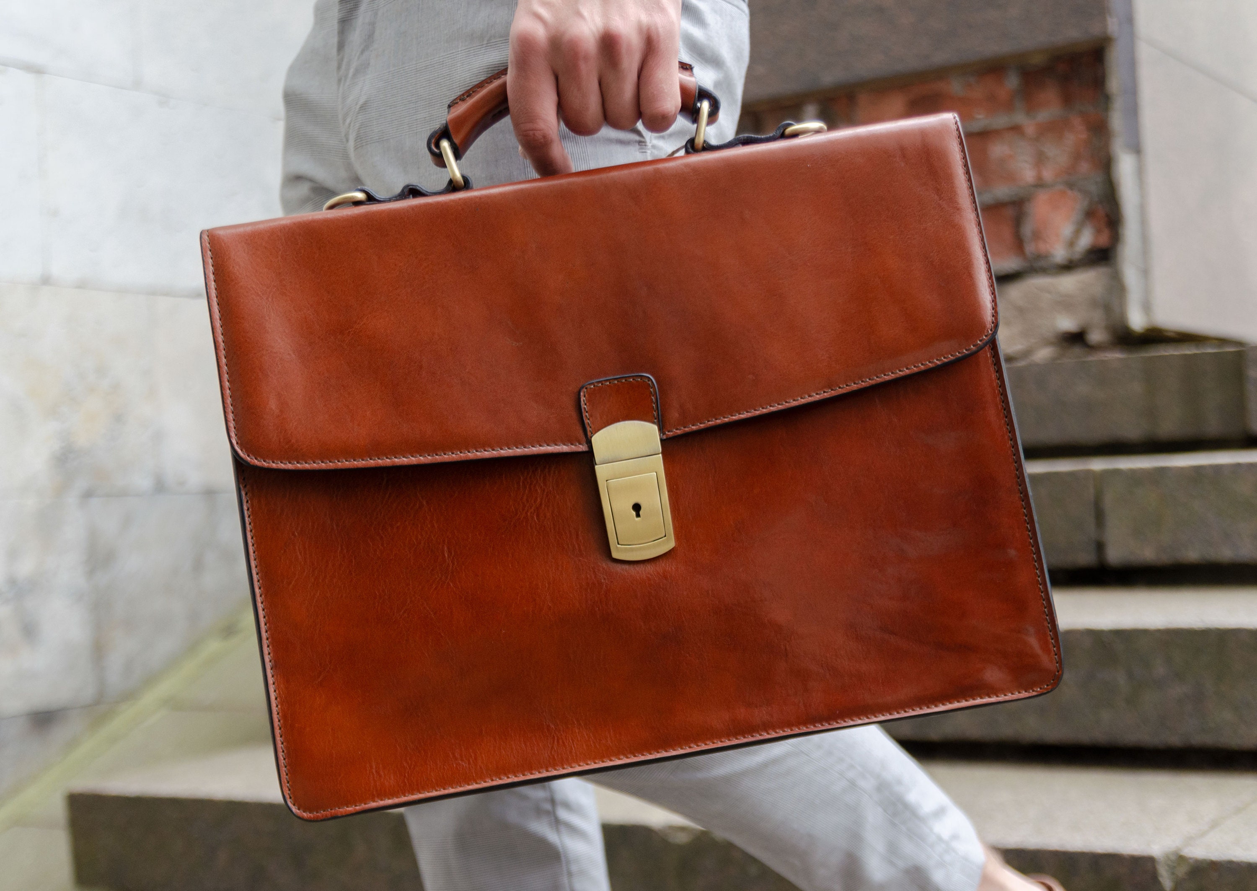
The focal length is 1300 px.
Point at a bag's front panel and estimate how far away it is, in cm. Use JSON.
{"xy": [671, 636], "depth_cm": 65.5}
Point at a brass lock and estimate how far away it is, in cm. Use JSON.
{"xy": [632, 490], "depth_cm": 65.6}
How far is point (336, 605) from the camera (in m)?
0.653
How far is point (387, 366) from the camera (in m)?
0.665
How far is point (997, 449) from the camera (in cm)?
66.4
